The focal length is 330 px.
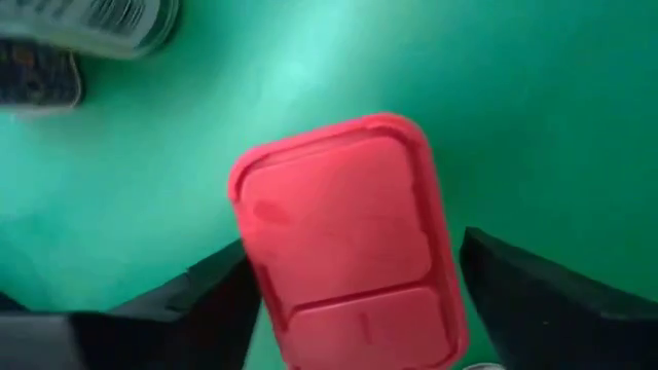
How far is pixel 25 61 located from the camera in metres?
0.138

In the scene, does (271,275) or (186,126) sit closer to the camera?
(271,275)

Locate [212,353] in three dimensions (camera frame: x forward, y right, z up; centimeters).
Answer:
(6.8, -2.5, -3.3)

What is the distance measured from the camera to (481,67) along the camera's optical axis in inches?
6.14

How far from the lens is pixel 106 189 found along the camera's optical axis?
0.591 ft

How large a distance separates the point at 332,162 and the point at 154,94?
0.131 meters

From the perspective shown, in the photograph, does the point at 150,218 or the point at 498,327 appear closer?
the point at 498,327

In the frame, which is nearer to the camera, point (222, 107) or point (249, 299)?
point (249, 299)

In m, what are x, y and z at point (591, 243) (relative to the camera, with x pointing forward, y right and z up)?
(0.175, 0.138, -0.028)

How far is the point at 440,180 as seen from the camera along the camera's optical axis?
0.558 feet

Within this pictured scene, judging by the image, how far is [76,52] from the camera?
0.163 metres

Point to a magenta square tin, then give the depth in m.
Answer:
(339,226), 0.083 m

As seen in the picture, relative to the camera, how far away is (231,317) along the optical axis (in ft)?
0.249

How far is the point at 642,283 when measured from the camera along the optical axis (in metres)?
0.179

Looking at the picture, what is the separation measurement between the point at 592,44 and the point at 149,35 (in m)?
0.201

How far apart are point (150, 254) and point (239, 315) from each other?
0.446ft

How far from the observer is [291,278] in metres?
0.086

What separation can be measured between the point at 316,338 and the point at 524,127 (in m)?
0.141
